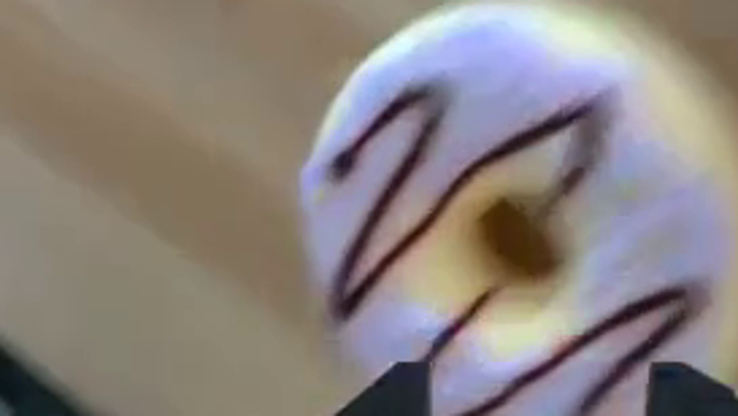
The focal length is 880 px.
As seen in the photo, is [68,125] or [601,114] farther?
[68,125]

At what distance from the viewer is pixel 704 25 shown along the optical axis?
144mm

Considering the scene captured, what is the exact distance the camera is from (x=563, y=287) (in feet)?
0.459

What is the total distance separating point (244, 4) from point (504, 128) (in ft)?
0.251

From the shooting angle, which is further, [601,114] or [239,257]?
[239,257]

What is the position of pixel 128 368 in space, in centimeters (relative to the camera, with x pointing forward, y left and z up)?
(23.8, 6.2, -4.3)

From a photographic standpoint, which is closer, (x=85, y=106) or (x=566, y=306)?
(x=566, y=306)

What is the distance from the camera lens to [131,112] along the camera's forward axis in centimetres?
21.4

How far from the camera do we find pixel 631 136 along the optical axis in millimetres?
128

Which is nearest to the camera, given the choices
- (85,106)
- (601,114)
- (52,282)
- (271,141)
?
(601,114)

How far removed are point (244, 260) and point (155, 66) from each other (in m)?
0.048

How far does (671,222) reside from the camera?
12.8cm

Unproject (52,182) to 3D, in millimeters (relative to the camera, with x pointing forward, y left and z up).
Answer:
(234, 79, 6)

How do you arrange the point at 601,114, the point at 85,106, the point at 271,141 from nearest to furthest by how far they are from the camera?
the point at 601,114 → the point at 271,141 → the point at 85,106

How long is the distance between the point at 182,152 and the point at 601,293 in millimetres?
111

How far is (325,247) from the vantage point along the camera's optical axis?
0.525 feet

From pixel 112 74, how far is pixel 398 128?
0.311 ft

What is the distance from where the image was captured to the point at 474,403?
15.2cm

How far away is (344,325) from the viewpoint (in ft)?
0.531

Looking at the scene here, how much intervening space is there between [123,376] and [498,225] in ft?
0.442

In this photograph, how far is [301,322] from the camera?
204 mm

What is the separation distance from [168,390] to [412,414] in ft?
0.515

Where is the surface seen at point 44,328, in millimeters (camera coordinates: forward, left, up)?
(251, 88, -33)
